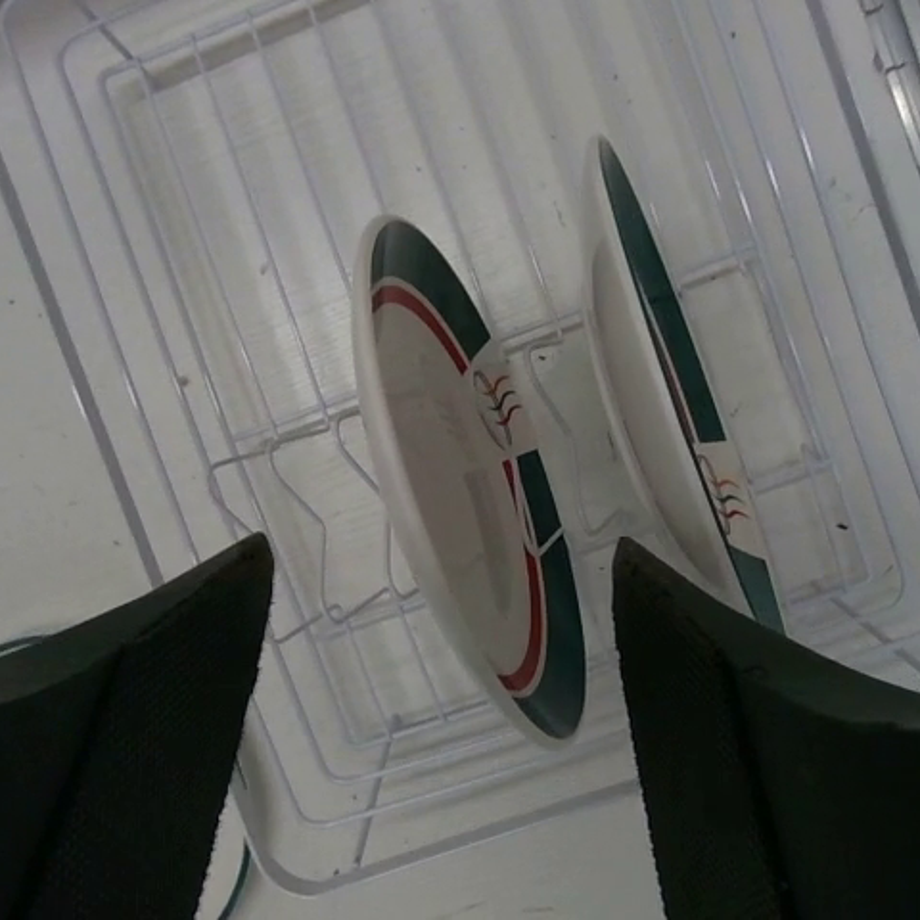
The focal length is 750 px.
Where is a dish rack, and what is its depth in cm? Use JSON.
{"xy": [223, 142], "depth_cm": 39.1}
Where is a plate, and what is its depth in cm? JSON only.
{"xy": [439, 468], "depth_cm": 22.0}
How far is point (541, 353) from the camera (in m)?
0.387
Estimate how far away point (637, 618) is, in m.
0.129
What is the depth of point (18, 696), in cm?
7.1
